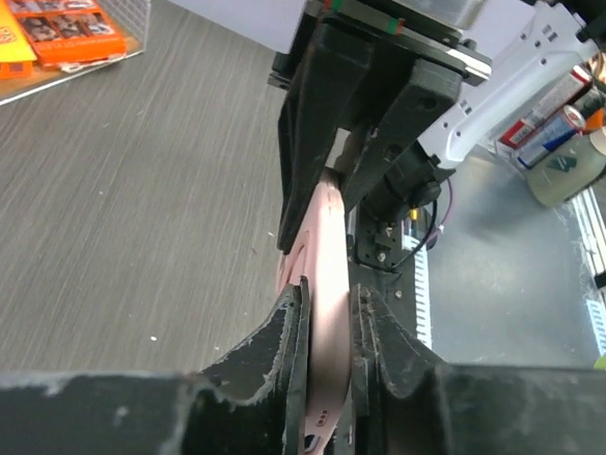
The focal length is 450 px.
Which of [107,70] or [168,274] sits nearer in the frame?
[168,274]

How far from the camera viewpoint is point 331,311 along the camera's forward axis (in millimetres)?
137

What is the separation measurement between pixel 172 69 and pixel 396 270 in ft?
1.370

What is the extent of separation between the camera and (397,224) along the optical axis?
640 millimetres

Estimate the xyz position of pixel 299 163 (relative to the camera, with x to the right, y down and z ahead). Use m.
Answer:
(-0.001, -0.030, 0.213)

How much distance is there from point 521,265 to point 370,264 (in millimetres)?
307

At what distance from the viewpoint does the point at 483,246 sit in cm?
70.8

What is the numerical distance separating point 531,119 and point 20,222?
84.9cm

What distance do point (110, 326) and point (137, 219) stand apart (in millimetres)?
123

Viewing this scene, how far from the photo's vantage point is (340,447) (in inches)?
18.09

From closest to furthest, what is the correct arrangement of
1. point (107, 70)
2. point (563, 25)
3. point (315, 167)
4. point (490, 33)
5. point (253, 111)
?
point (315, 167)
point (563, 25)
point (107, 70)
point (253, 111)
point (490, 33)

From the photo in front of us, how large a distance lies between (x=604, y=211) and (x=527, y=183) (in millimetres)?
2049

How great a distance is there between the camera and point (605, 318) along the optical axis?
0.740m

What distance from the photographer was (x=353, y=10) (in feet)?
0.546

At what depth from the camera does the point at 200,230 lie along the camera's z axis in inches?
20.90

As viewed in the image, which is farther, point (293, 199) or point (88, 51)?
point (88, 51)

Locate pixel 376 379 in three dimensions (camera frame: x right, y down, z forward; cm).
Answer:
(1.2, 2.4, 6.9)

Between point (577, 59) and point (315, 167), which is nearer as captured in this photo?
point (315, 167)

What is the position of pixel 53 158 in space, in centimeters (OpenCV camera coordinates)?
(-26.7, -7.4, 50.7)

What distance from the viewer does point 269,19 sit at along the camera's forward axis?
738 mm

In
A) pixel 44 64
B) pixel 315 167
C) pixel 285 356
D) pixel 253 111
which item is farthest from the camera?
pixel 253 111

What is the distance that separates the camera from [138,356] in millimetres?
434

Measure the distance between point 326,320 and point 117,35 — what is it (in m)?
0.576
